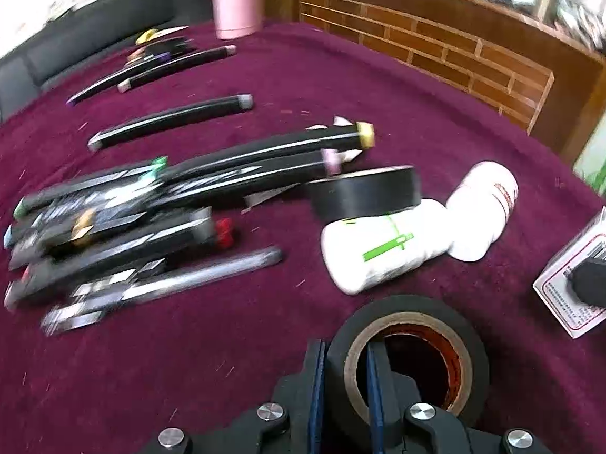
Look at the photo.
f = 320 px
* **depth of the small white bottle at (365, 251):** 14 centimeters
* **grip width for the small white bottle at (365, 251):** 3 centimeters
